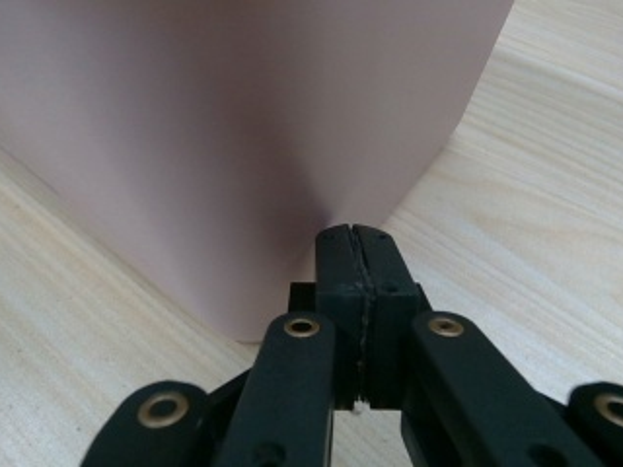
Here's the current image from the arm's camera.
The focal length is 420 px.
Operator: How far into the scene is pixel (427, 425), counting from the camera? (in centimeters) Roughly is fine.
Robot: 7 centimeters
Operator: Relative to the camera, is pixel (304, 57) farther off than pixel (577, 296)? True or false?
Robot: false
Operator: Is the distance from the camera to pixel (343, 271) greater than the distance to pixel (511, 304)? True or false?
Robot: false
